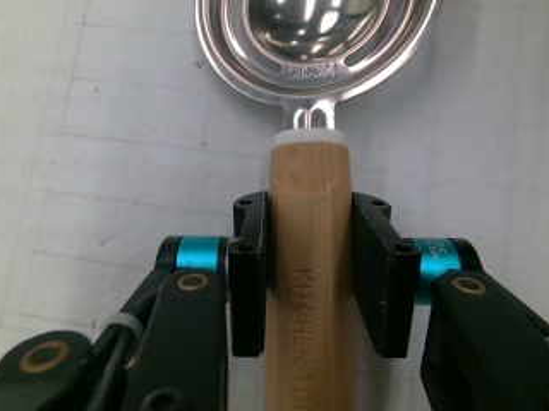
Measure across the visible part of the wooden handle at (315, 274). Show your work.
True size ≈ 1.7 cm
Edge pixels: (277, 274), (350, 274)
Size in pixels = 350 − 277 = 73 px
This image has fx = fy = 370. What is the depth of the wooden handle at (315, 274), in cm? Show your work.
Distance = focal length × true size / size in pixels = 370 × 1.7 / 73 = 8.6 cm
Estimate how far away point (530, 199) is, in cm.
10.9
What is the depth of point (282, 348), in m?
0.082
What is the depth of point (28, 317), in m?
0.113
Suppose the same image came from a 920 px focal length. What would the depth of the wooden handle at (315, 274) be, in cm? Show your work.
Distance = focal length × true size / size in pixels = 920 × 1.7 / 73 = 21.4 cm
